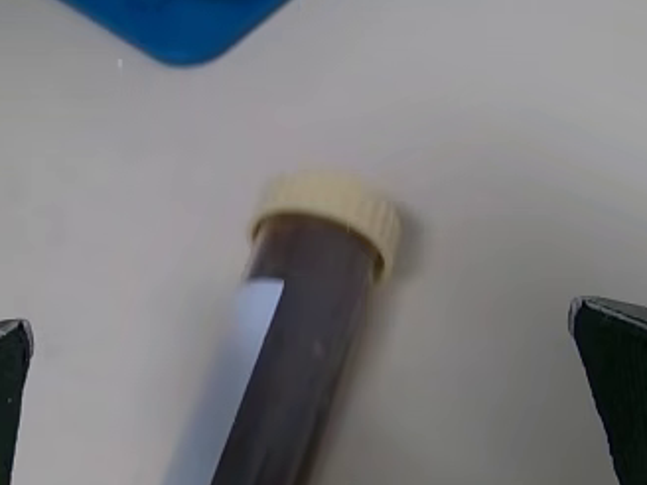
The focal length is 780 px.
Input: Is pixel (x=180, y=10) or is pixel (x=208, y=369) the farther one from the camera? Tell me briefly.
Output: Pixel (x=180, y=10) is further.
Input: is pixel (x=164, y=4) closer than 0.2 meters to the camera
(yes/no)
Output: No
Input: I need to know which is nearer the camera, pixel (x=263, y=282) or pixel (x=646, y=407). Tell me briefly.
Output: Pixel (x=646, y=407) is the nearer one.
Input: Find the distance between pixel (x=73, y=243) and the camera. (in m) Tell me briefly.
Output: That's 0.199 meters.
Input: Range to pixel (x=458, y=249), in m? Tell me briefly.
Output: That's 0.193 meters.
